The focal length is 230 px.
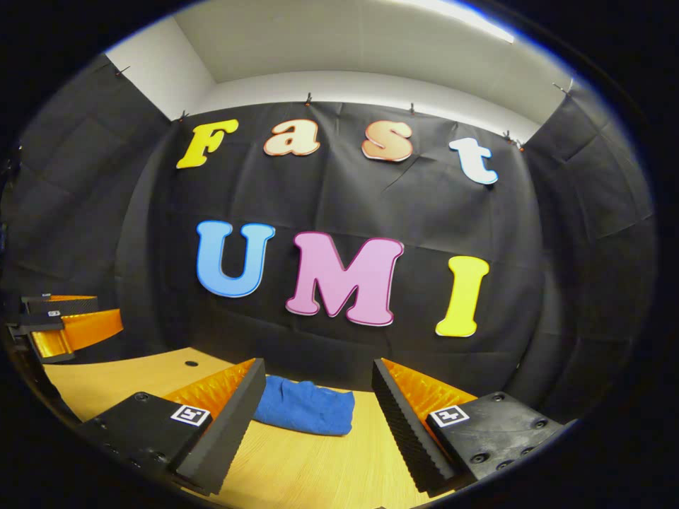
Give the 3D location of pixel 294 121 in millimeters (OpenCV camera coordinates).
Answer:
(-177, -664, 810)

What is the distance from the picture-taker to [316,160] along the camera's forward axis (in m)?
0.78

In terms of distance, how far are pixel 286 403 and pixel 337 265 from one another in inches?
20.38

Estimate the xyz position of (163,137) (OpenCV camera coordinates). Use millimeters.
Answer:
(-892, -718, 747)

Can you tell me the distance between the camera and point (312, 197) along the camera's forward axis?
2.502 ft

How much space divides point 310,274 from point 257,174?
480 mm

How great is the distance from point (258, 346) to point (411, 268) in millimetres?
619

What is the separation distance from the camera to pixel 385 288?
0.69 metres

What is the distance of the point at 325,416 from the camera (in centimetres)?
47.5

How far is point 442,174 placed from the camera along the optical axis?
2.509 feet

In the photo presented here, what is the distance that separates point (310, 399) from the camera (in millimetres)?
566

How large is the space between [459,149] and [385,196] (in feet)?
1.59

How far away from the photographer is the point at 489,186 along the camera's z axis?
74.7cm

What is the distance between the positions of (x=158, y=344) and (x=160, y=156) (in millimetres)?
1055

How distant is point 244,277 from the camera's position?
0.73m

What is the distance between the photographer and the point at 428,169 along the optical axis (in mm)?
771

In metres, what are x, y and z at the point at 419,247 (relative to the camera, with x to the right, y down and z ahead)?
(0.265, -0.029, 0.715)

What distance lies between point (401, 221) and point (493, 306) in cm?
49.5
